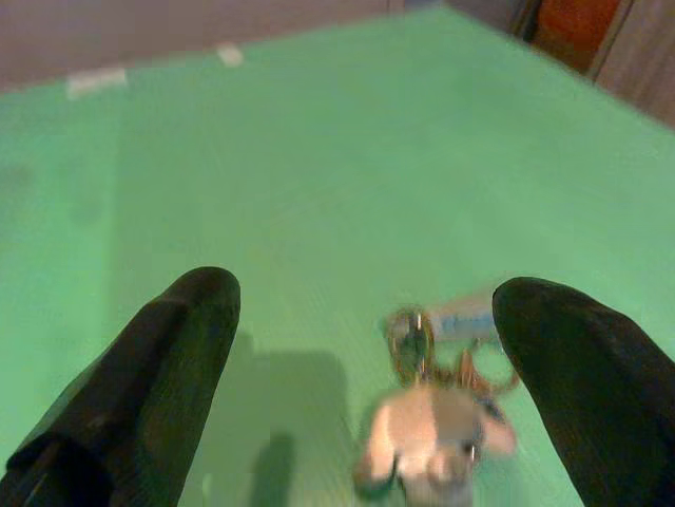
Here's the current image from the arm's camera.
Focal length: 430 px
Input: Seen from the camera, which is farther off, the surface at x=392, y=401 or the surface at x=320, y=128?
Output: the surface at x=320, y=128
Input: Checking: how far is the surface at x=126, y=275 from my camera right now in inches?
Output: 9.2 in
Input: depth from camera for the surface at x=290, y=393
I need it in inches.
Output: 7.1 in
